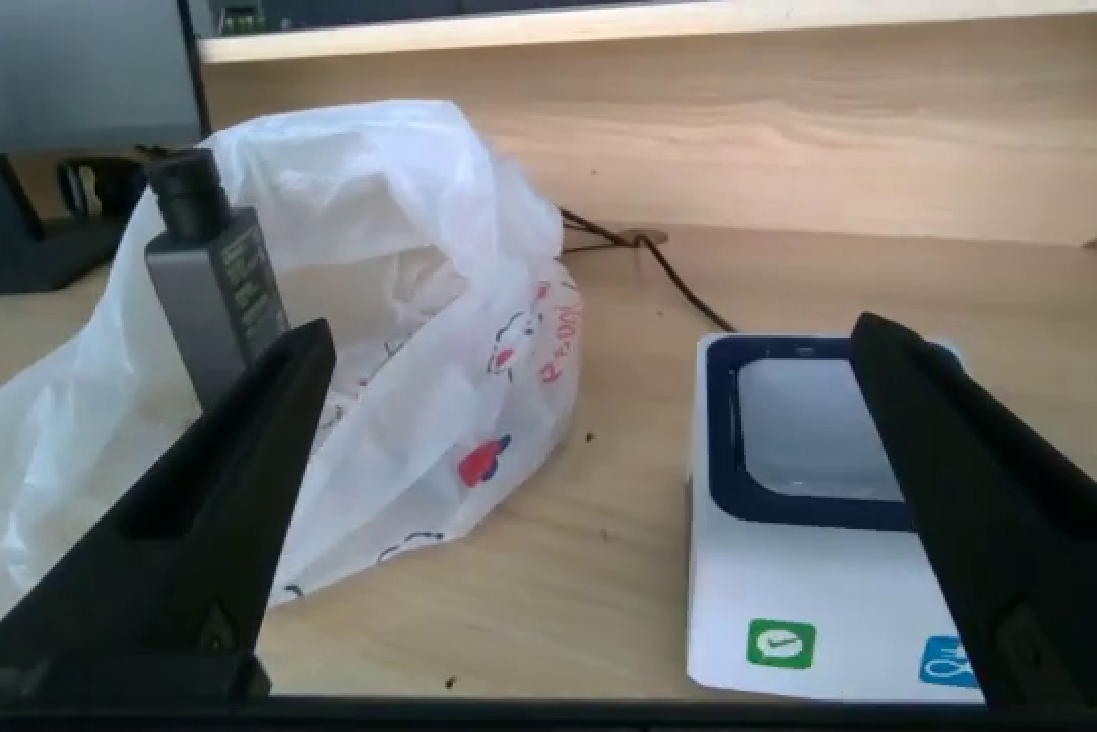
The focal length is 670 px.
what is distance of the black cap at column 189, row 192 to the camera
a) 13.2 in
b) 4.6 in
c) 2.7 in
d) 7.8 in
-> a
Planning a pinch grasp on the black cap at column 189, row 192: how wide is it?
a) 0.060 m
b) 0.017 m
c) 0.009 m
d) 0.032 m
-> d
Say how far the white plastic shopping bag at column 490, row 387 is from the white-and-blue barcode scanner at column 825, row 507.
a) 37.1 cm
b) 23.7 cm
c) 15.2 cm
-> c
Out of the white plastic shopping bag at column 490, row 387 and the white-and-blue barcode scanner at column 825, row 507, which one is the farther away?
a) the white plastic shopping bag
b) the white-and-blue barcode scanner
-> a
